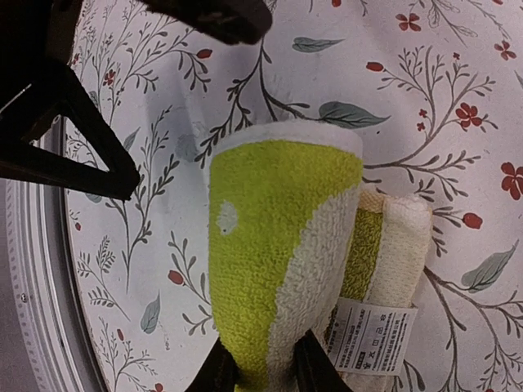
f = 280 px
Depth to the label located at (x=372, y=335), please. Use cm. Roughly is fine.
Around 10 cm.
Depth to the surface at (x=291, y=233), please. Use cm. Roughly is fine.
Around 7 cm.
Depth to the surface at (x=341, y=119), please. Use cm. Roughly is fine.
Around 12 cm.
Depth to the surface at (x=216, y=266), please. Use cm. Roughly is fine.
Around 8 cm.
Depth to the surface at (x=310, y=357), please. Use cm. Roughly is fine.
Around 7 cm.
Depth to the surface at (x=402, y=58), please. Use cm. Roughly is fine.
Around 11 cm.
